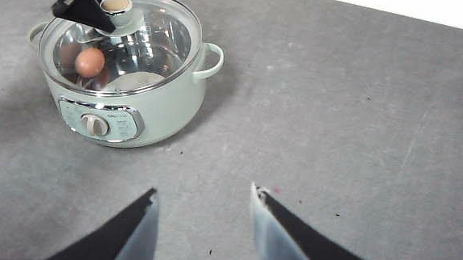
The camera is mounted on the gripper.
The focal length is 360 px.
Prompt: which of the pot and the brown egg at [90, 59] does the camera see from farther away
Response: The brown egg.

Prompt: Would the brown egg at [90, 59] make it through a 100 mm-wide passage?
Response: Yes.

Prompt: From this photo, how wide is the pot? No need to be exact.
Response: 234 mm.

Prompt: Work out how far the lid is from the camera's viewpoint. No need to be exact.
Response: 614 mm.

